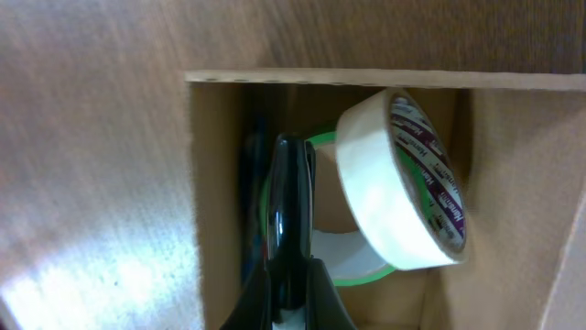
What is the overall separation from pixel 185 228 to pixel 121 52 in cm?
13.2

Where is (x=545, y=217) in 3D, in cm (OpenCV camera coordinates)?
(10.4, 2.2, 12.1)

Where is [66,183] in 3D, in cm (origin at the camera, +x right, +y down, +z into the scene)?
(-17.4, 1.5, 22.8)

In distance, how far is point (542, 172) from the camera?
0.121 metres

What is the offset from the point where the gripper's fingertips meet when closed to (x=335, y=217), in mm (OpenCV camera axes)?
(32, 3, 116)

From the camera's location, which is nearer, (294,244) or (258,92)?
(294,244)

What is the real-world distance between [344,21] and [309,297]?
6.47 inches

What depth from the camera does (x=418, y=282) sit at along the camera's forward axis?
0.223 m

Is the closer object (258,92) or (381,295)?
(258,92)

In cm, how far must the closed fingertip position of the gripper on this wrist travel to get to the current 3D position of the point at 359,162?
5.2

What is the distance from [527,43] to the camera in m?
0.175

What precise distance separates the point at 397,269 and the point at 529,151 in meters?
0.130

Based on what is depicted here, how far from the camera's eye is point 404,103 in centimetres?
15.0

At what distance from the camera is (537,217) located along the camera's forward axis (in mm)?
124

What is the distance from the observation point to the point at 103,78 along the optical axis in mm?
203

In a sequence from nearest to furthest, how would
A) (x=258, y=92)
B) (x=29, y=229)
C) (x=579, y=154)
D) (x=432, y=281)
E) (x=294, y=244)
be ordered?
(x=294, y=244) → (x=579, y=154) → (x=258, y=92) → (x=432, y=281) → (x=29, y=229)

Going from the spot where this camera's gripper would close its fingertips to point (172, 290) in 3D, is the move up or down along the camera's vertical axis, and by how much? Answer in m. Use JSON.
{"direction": "down", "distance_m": 0.070}

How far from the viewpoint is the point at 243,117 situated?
0.184 metres

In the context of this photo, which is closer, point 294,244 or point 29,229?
point 294,244

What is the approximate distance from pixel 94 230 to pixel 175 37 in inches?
6.53

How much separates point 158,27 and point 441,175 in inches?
7.59

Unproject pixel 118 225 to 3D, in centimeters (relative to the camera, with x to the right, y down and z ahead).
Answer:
(-13.6, 4.8, 23.4)

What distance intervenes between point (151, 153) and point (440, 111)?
20.0 cm

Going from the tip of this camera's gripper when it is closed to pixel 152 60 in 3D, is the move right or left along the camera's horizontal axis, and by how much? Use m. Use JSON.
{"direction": "left", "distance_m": 0.092}

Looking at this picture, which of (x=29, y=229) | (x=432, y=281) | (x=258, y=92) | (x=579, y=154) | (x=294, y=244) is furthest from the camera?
(x=29, y=229)

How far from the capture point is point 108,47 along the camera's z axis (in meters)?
0.197

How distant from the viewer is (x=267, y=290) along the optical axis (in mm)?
72
